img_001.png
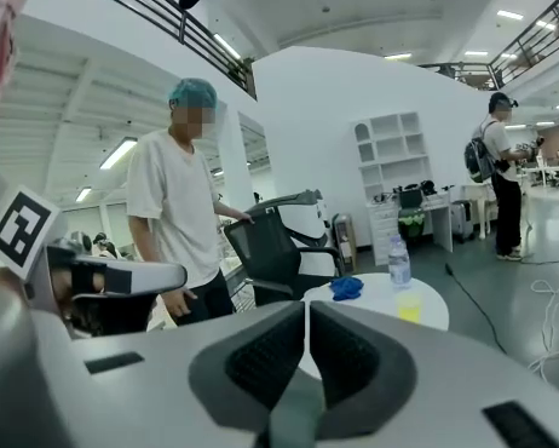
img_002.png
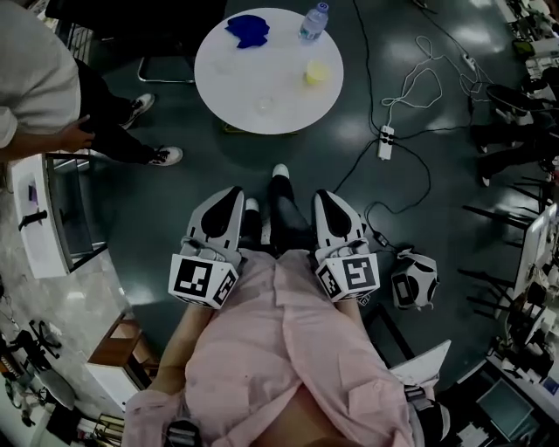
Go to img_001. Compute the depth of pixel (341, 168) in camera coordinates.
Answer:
241 cm
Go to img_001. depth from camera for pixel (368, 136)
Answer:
206 cm
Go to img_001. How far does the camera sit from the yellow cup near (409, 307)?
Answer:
35 cm
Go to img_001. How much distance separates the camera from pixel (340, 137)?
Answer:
232 cm
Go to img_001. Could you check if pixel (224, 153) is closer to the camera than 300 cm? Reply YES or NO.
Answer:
YES
